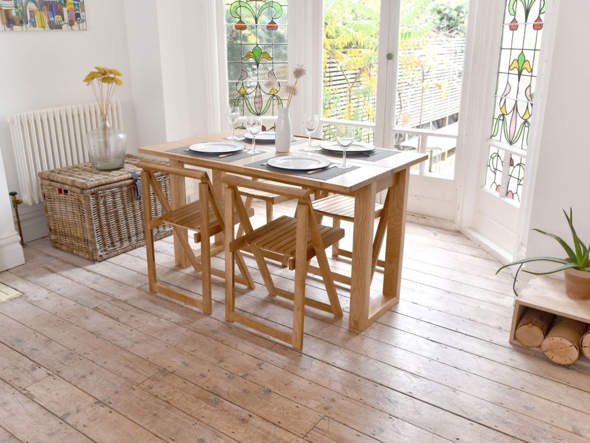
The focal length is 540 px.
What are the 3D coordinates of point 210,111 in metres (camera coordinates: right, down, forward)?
(-0.69, -0.90, 4.37)

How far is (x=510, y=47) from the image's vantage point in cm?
343

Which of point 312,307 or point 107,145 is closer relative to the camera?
point 312,307

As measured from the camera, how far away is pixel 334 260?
352 cm

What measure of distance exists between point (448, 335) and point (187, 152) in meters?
1.69

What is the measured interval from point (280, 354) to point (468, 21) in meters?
2.59

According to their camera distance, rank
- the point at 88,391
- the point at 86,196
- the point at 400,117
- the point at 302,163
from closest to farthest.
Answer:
the point at 88,391 → the point at 302,163 → the point at 86,196 → the point at 400,117

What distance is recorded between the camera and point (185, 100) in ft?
14.3

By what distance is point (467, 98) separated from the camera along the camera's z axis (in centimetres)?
378

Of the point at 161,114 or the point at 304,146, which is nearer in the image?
the point at 304,146

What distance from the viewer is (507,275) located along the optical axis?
3.31 metres

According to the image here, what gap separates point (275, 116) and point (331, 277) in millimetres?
2182

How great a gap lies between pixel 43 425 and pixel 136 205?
1.86 m

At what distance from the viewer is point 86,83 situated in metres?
3.94

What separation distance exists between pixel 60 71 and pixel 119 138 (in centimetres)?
74

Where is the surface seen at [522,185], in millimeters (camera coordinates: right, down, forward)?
(1446, -232, 3445)

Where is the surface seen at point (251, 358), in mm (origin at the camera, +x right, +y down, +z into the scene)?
(-198, 630, 2457)

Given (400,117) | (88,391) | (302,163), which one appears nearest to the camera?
(88,391)

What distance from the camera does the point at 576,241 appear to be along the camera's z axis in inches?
97.2

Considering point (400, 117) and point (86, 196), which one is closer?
point (86, 196)

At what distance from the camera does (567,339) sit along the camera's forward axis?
237cm

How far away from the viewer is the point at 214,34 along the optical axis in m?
4.22

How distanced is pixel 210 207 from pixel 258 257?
0.40 metres
